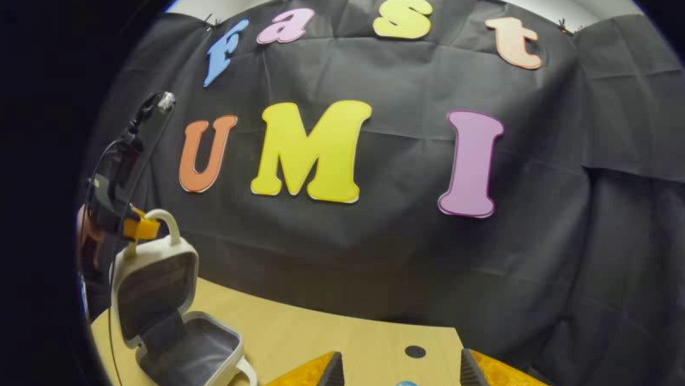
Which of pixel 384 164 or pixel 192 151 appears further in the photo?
pixel 192 151

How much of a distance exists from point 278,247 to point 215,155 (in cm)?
45.2

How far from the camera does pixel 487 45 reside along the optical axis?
27.27 inches

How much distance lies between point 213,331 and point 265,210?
417 millimetres

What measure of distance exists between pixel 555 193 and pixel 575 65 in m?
0.67

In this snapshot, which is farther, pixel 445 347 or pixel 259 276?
pixel 259 276

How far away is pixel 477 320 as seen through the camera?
0.61 meters

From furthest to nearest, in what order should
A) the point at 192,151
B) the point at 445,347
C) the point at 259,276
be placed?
the point at 192,151, the point at 259,276, the point at 445,347

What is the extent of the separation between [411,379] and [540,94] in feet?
3.16

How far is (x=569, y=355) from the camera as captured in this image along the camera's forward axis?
45.1cm

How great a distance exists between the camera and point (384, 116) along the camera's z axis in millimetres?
718

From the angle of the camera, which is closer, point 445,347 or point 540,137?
point 445,347

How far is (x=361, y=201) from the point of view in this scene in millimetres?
699

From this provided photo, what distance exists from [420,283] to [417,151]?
393mm

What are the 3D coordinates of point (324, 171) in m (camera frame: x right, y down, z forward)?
(-0.050, -0.068, 0.744)

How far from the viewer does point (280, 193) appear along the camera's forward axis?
2.574 ft

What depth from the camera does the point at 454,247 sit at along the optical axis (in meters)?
0.64

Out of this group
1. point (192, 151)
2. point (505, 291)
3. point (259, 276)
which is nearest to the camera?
point (505, 291)

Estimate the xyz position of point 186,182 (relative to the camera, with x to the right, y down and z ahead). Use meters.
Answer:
(-0.613, -0.076, 0.926)

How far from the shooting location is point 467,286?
622 millimetres

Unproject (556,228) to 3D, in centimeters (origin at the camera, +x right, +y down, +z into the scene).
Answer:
(61.5, 9.0, 59.5)

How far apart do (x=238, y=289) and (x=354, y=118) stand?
27.80 inches

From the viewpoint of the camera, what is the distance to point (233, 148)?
2.843 feet
